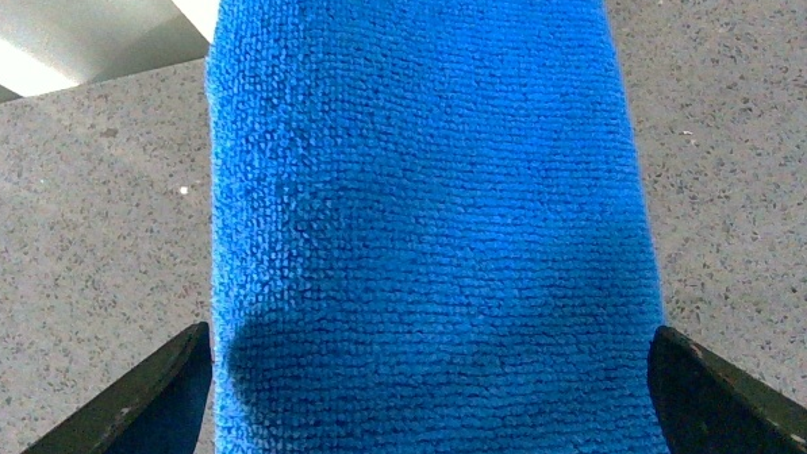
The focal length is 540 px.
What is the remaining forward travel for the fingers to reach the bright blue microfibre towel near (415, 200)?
23mm
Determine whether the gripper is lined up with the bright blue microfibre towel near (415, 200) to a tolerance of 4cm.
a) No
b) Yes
b
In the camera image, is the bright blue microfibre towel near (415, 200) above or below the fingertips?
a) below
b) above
b
